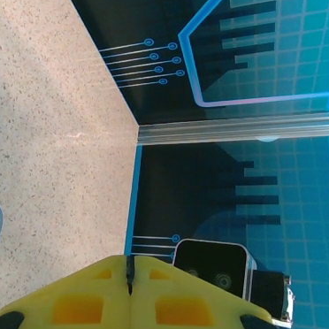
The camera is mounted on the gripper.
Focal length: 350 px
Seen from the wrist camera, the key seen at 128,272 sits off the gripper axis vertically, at 0.4 in up.
